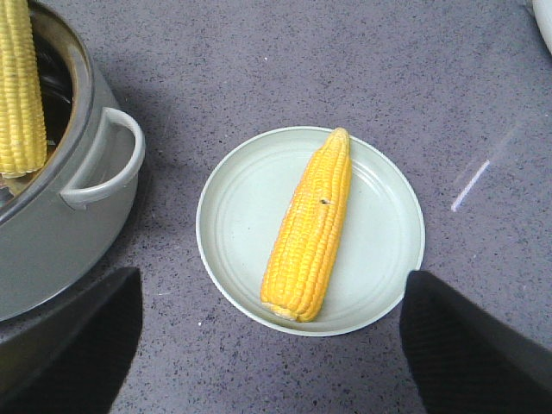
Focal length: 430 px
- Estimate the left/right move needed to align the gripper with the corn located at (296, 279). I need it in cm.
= 1.7 right
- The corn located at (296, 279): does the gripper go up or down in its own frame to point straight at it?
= down
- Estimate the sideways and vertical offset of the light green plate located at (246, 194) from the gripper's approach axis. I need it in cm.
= 2.5 left, 7.2 down
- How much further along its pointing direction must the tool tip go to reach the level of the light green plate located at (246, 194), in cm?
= 26.8
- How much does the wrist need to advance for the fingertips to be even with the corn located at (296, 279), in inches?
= 6.9
